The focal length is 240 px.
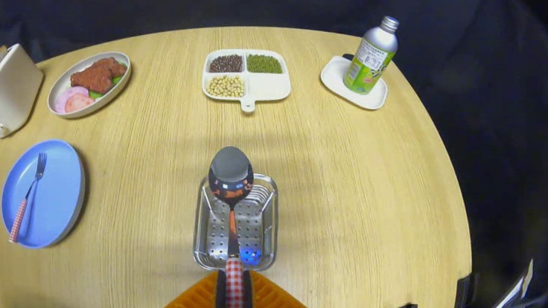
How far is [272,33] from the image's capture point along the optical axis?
21.72 inches

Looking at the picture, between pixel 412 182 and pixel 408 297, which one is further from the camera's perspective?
pixel 412 182

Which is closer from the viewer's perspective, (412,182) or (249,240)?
(249,240)

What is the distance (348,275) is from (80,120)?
544 mm

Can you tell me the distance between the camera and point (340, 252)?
295mm

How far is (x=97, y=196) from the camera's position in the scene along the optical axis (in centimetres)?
29.0

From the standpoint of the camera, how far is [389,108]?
1.449 ft

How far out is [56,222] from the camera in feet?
0.803

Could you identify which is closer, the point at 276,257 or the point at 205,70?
the point at 276,257

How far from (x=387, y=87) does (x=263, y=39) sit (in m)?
0.308

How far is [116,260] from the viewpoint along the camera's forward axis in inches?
9.72

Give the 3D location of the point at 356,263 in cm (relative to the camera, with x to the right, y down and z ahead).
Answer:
(11.9, 16.6, 28.8)

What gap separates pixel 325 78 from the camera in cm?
44.7

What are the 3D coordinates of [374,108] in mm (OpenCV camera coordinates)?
(191, -100, 425)

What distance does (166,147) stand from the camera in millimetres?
346

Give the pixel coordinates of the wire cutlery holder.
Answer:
(243, 222)

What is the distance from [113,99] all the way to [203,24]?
38.2 cm

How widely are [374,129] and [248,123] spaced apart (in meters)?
0.222
